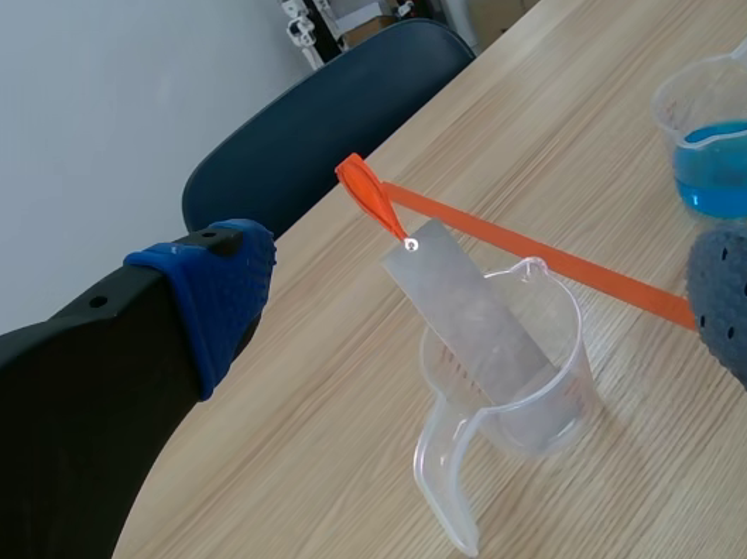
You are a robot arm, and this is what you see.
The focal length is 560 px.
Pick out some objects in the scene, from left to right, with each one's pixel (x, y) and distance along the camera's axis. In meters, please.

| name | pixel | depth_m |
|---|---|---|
| dark blue chair | [278, 164] | 0.696 |
| cardboard box | [370, 28] | 2.202 |
| orange ribbon | [376, 198] | 0.315 |
| clear plastic measuring cup | [547, 414] | 0.281 |

